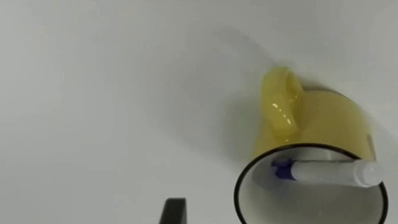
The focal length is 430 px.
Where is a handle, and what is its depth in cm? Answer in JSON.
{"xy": [280, 104], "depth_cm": 25.9}
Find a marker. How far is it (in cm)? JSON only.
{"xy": [327, 174], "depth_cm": 26.1}
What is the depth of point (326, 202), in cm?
31.6
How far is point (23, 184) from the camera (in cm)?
44.9
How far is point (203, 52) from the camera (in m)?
0.32
